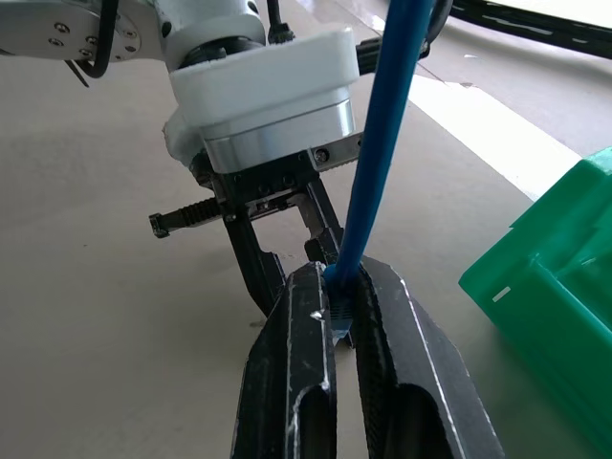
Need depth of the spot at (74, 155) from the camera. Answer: 10.5 inches
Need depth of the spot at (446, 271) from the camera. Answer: 7.7 inches
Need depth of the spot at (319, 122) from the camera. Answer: 4.6 inches
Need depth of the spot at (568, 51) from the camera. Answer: 15.3 inches
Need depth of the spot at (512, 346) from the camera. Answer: 6.7 inches
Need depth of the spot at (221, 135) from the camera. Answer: 4.5 inches
